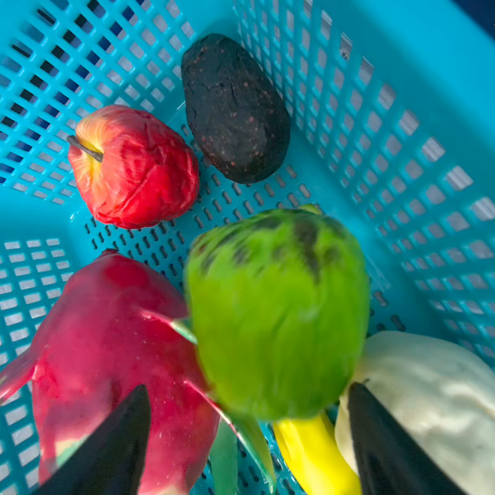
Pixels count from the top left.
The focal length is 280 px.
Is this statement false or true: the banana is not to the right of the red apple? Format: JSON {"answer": "false"}
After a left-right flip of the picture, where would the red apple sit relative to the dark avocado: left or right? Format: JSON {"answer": "right"}
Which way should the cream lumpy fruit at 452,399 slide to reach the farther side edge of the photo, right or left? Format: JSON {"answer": "left"}
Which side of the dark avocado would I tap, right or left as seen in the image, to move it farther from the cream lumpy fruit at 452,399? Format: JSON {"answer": "right"}
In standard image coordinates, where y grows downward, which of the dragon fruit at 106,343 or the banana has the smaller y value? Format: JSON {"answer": "the dragon fruit"}
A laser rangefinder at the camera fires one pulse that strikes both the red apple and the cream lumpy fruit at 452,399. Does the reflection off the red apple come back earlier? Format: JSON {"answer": "no"}
